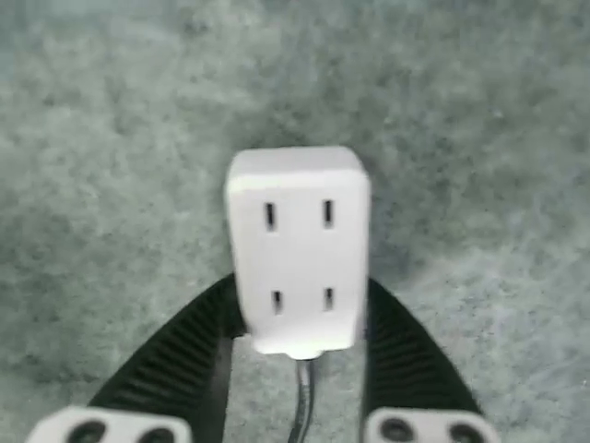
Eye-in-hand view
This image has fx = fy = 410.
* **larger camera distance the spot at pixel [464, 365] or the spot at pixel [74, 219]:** spot at pixel [464, 365]
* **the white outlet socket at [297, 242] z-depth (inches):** 3.7
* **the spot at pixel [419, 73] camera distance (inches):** 3.6
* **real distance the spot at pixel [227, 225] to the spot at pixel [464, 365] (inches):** 3.8
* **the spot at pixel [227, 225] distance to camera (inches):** 4.4
